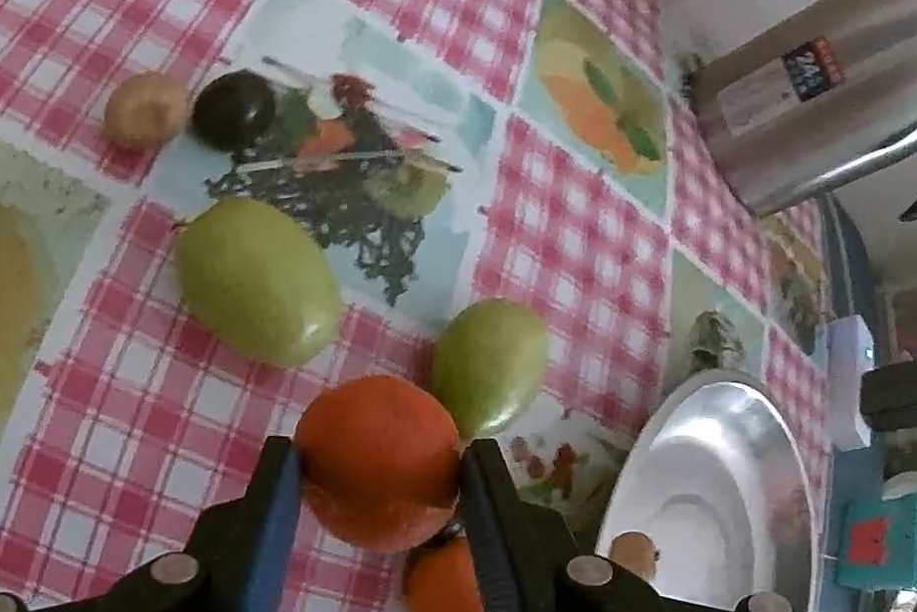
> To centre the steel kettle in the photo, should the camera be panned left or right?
right
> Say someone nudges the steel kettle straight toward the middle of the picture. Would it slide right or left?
left
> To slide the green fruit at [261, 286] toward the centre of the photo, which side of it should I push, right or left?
left
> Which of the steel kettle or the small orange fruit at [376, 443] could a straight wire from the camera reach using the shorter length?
the small orange fruit
